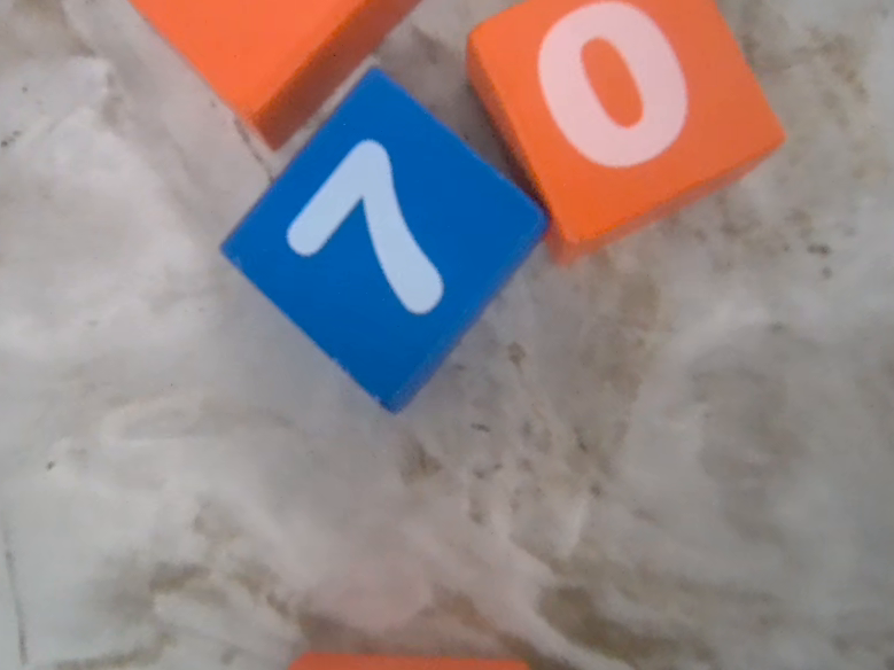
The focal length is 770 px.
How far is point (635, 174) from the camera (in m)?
0.09
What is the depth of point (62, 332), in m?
0.11
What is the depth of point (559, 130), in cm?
9.3
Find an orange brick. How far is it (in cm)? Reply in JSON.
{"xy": [611, 76], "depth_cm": 9.4}
